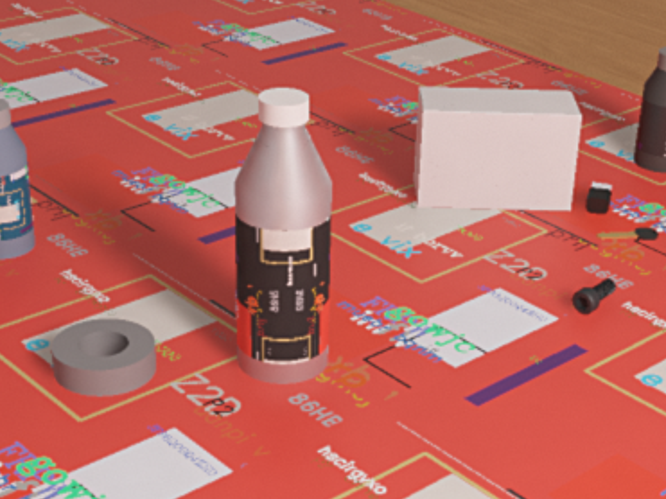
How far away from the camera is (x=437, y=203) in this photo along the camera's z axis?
1125 millimetres

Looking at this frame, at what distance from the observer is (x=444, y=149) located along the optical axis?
3.621 feet

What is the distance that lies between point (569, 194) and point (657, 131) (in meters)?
0.12

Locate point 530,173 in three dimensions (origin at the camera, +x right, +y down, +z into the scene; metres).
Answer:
(0.160, -0.062, 1.113)

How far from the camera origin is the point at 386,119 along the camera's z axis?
1.30 meters

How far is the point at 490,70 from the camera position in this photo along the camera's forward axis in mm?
1427

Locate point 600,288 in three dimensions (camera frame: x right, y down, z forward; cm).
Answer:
(19.2, 2.7, 98.1)

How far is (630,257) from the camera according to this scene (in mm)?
1057

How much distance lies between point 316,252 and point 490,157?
0.982 feet

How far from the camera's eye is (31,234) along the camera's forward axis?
3.410 ft

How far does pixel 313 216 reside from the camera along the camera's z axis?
838 mm

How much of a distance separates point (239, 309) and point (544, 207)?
0.35 meters

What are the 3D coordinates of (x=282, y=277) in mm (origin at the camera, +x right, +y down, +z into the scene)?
(-31, 17, 849)

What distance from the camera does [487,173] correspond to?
1.11m

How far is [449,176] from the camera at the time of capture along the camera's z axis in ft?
3.66
